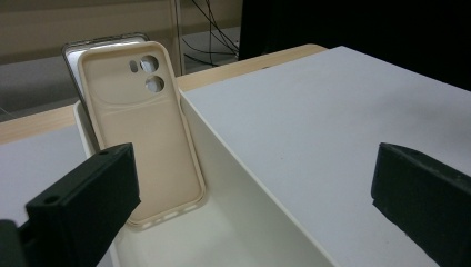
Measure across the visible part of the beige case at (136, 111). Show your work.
True size ≈ 17.2 cm
Edge pixels: (118, 45), (165, 217)
Size in the image = √((165 − 118)² + (217 − 45)²) = 178 px
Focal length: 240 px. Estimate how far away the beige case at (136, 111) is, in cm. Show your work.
Depth = focal length × true size / size in the image = 240 × 17.2 / 178 = 23.2 cm
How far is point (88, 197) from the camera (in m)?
0.063
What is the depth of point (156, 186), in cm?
23.9
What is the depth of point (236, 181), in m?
0.194
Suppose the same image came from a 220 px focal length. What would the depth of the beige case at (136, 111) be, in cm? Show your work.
Depth = focal length × true size / size in the image = 220 × 17.2 / 178 = 21.3 cm
